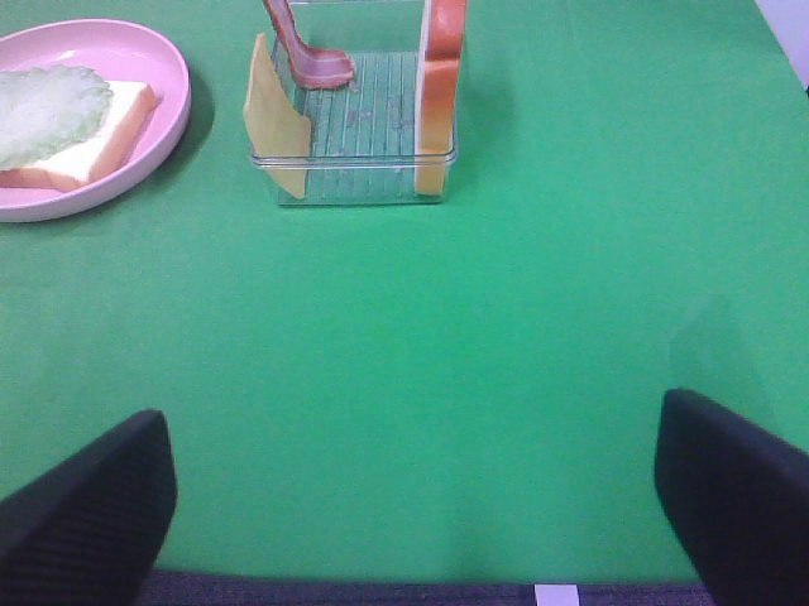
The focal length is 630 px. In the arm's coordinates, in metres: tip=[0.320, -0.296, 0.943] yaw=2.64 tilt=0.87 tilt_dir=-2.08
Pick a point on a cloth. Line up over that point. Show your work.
Cloth: pixel (504, 316)
Going straight down, the gripper lands at: (390, 558)
Gap right in the image ≈ 0.067 m
Gap up in the image ≈ 0.131 m
Image right, in the arm's axes = (cos(yaw), sin(yaw)) = (cos(2.64), sin(2.64)) = (-0.877, 0.481)
Image up, in the arm's axes = (-sin(yaw), cos(yaw)) = (-0.481, -0.877)
Move = gap right * image right + gap up * image up = 0.067 * (-0.877, 0.481) + 0.131 * (-0.481, -0.877) = (-0.122, -0.083) m
New position = tip + move = (0.320, -0.296) + (-0.122, -0.083) = (0.198, -0.379) m
Length of the move = sqrt((-0.122)^2 + (-0.083)^2) = 0.148 m
Lined up before moving (within 0.02 m)? 0.148 >= 0.02, so no
